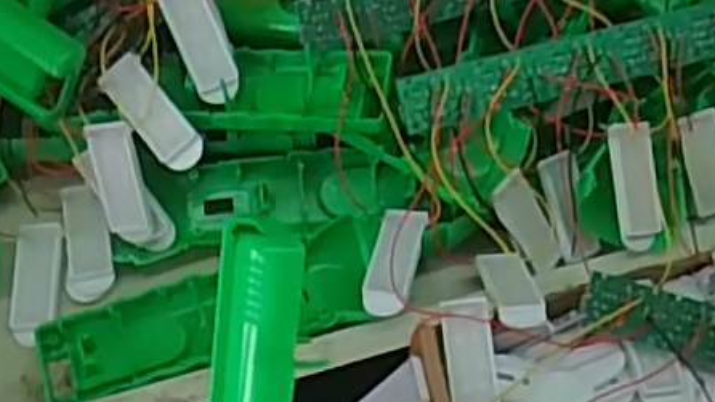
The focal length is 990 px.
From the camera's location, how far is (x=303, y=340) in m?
0.418

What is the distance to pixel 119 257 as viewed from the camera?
45.0 centimetres

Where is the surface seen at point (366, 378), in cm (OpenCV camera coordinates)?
(0.4, 7.8, 43.3)

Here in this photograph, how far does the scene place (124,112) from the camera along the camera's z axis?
42.6cm

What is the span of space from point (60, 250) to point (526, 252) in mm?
211

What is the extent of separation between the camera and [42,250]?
44.7 cm

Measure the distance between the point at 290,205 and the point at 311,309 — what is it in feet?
0.198

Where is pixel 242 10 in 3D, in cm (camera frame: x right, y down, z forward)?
(-5.2, -8.7, 45.2)

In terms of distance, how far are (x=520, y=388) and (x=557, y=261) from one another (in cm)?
7.2

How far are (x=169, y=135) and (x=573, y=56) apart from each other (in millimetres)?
180

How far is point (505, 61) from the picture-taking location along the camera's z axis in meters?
0.436

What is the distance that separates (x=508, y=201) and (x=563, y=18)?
8.8cm

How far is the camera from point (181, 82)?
43.7cm

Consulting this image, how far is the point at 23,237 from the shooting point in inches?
17.62

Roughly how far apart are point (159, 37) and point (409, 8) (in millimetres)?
110

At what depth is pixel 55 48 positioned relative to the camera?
0.407 metres

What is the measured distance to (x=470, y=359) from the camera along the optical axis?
1.321 ft

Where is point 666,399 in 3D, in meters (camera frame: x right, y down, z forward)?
(0.129, 0.083, 0.416)
